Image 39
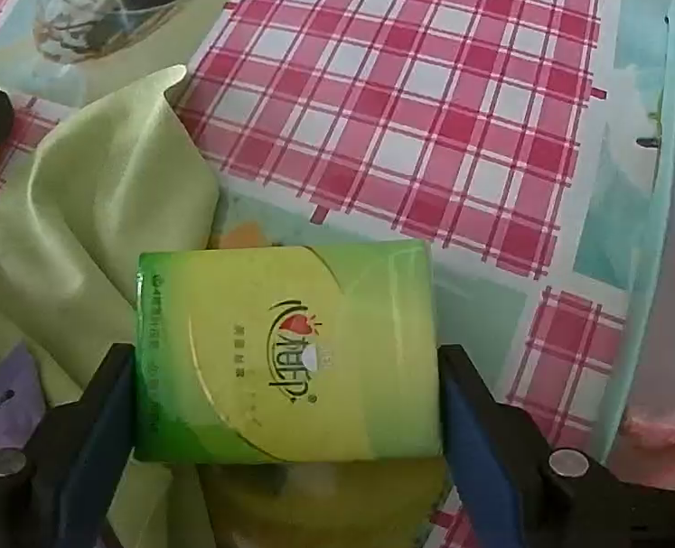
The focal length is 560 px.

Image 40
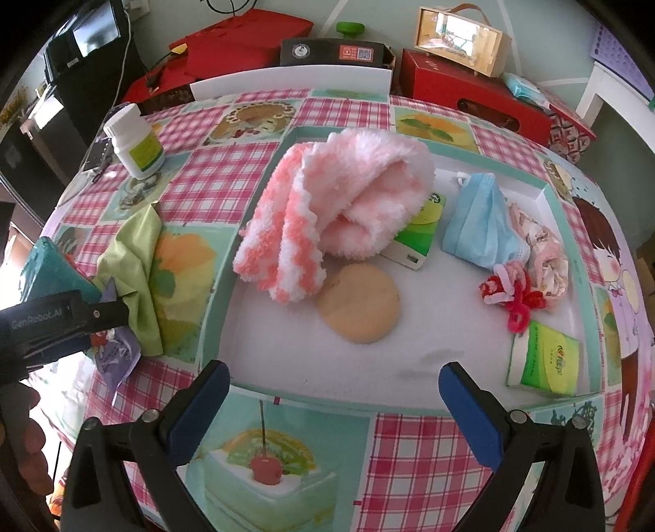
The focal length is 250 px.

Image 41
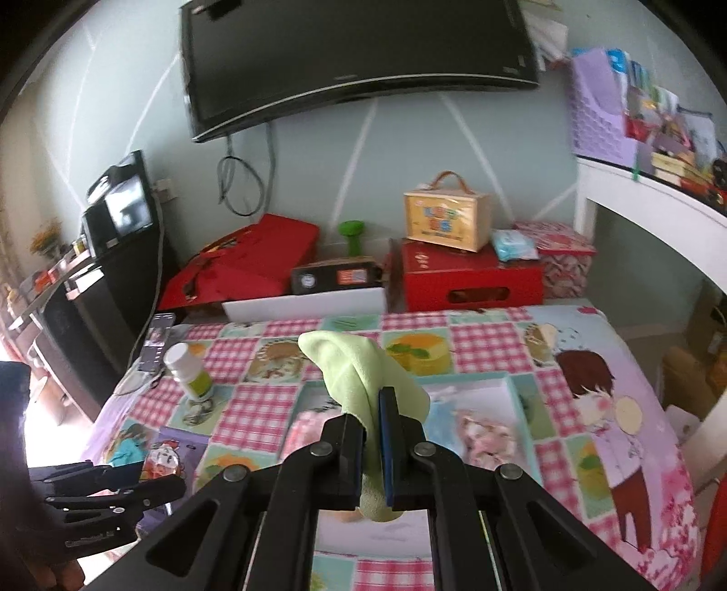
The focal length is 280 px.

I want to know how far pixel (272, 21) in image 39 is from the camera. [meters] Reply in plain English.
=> Along the camera's viewing axis, pixel (272, 21) in image 39 is 0.174 m out.
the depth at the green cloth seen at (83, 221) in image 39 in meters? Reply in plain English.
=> The green cloth seen at (83, 221) in image 39 sits 0.151 m from the camera.
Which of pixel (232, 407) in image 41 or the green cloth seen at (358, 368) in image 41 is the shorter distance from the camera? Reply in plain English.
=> In the depth comparison of pixel (232, 407) in image 41 and the green cloth seen at (358, 368) in image 41, the closer one is the green cloth seen at (358, 368) in image 41.
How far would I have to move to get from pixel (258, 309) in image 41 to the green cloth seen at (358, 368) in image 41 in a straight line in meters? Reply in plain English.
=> The Euclidean distance from pixel (258, 309) in image 41 to the green cloth seen at (358, 368) in image 41 measures 0.582 m.
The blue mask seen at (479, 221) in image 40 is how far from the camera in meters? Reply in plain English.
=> The camera depth at the blue mask seen at (479, 221) in image 40 is 0.161 m.
